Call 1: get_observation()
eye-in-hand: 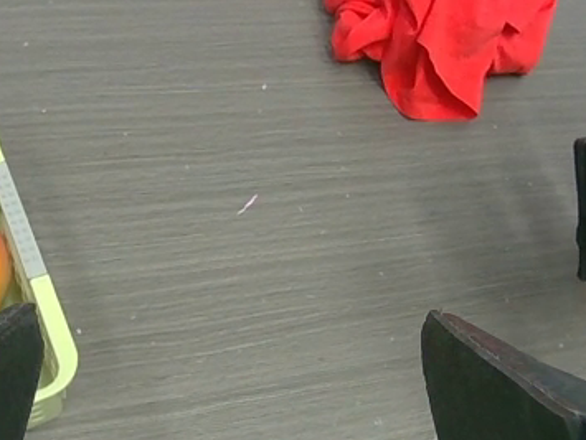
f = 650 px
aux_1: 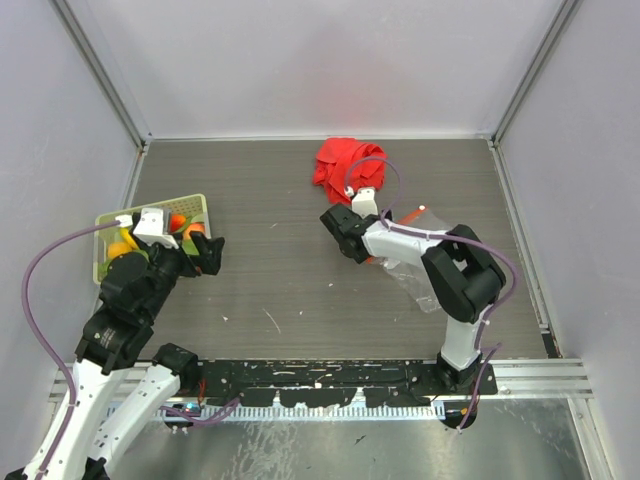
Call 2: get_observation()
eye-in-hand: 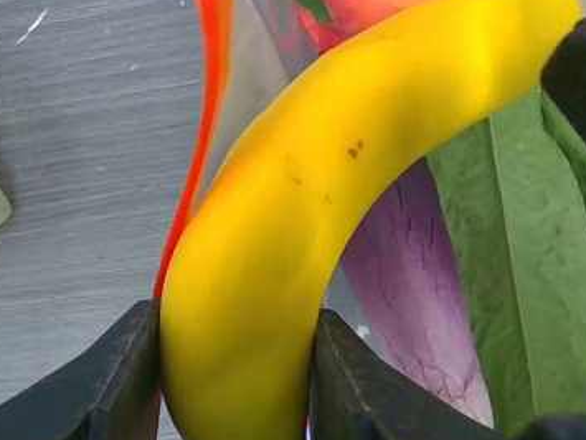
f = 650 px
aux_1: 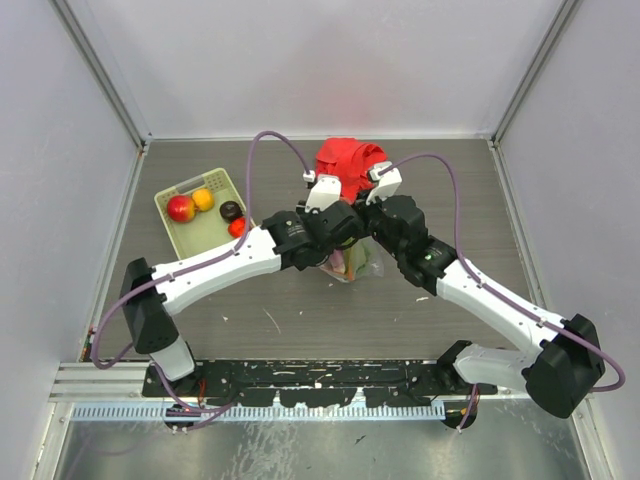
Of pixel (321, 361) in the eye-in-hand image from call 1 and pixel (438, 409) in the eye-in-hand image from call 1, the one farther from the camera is pixel (321, 361) in the eye-in-hand image from call 1.
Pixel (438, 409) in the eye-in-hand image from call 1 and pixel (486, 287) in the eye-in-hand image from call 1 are 394 millimeters apart.
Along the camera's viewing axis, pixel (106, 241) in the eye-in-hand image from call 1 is 450 millimeters out.
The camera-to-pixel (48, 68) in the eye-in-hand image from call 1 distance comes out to 517 millimeters.
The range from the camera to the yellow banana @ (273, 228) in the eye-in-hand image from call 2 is 121 millimeters.
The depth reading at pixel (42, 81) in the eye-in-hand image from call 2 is 343 millimeters.
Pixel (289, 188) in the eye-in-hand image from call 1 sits 514 millimeters from the camera.
